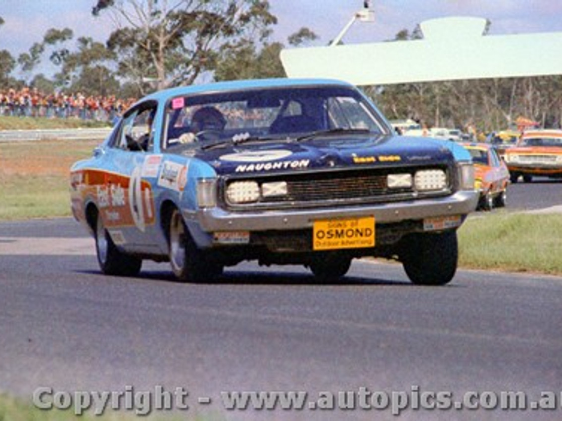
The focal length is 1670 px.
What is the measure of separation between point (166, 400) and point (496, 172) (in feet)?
87.9

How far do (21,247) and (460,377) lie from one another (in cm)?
1425

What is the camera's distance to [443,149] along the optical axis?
434 inches

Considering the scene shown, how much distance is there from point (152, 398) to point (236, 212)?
4.90 metres

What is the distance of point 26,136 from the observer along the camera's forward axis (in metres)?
71.4

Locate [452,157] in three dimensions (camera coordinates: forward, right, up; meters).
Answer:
(11.04, 1.13, 0.35)

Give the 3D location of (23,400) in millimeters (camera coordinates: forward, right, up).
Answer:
(5606, -868, -640)

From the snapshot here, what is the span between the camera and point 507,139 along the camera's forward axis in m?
66.0

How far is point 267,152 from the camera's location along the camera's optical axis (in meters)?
10.8

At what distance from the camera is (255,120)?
11843 millimetres

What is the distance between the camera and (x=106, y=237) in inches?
517

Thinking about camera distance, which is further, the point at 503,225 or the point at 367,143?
the point at 503,225

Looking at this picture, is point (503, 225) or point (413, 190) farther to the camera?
point (503, 225)

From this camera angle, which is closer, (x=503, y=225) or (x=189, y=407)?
(x=189, y=407)

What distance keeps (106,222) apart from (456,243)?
308 cm

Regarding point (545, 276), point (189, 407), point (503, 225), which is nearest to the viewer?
point (189, 407)

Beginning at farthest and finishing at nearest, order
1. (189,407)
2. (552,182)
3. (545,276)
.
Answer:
(552,182) → (545,276) → (189,407)

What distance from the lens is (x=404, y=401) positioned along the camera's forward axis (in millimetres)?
5646

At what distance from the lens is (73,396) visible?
578 centimetres

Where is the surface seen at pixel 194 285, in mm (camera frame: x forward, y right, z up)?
(10849, -565, -488)

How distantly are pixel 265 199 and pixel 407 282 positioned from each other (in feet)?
5.75

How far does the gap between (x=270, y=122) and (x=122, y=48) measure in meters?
63.4

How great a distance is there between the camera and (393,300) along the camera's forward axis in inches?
373
